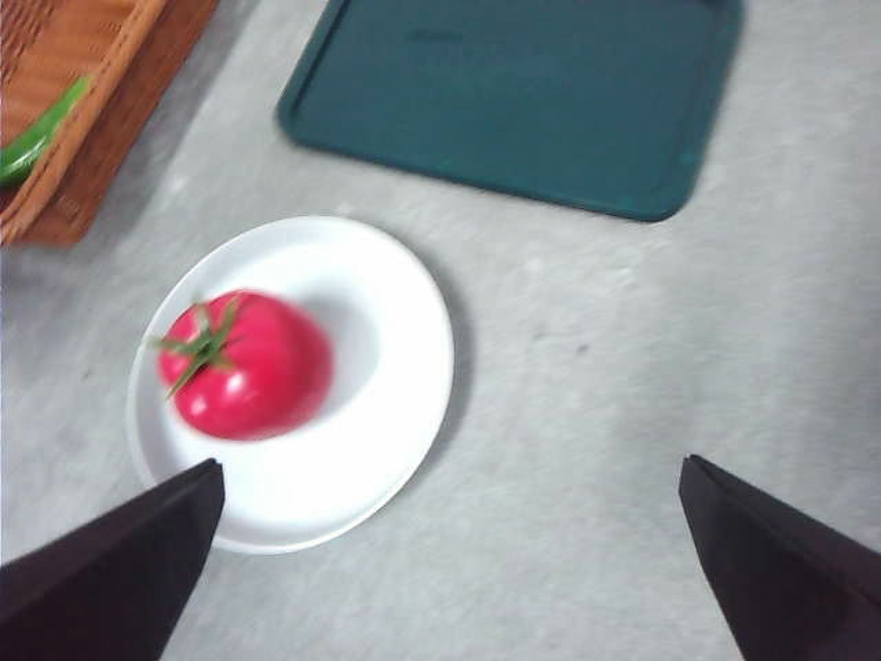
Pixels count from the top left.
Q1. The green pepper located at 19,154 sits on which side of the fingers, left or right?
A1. left

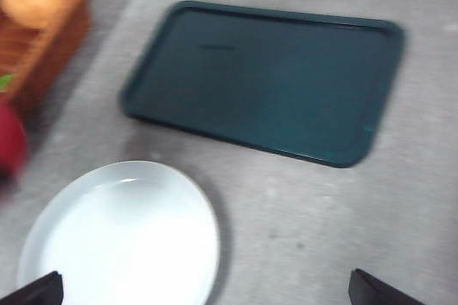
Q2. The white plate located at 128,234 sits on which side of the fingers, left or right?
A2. left

